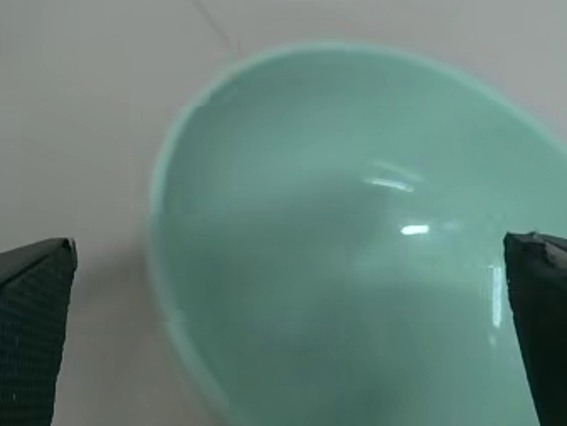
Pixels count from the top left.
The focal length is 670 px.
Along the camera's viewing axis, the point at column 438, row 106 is 21 cm out.
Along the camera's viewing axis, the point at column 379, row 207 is 21 cm out.
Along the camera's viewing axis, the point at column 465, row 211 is 22 cm out.
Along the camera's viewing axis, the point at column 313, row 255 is 20 cm out.
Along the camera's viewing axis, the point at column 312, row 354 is 18 cm out.
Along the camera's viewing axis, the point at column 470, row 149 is 21 cm out.
